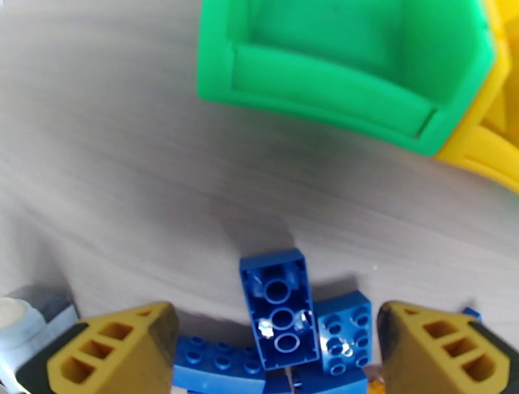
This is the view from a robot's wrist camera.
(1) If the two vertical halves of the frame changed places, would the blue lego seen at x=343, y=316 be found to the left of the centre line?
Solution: yes
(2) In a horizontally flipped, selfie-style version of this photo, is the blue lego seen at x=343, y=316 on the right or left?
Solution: left
